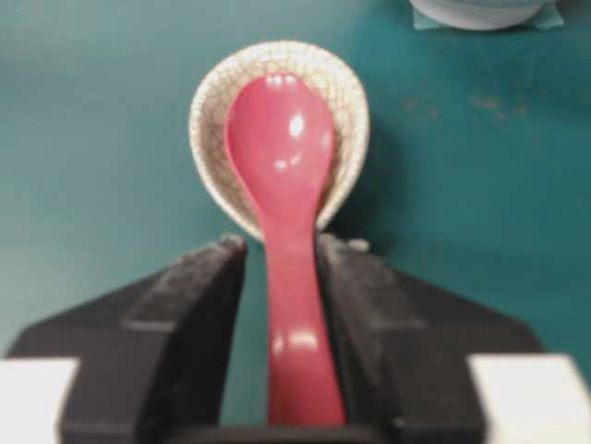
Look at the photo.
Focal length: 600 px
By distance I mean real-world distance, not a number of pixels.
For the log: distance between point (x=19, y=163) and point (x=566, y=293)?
Roughly 21.0 centimetres.
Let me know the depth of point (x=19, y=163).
Somewhere near 24.2 centimetres.
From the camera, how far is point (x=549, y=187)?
I'd estimate 21.9 centimetres.
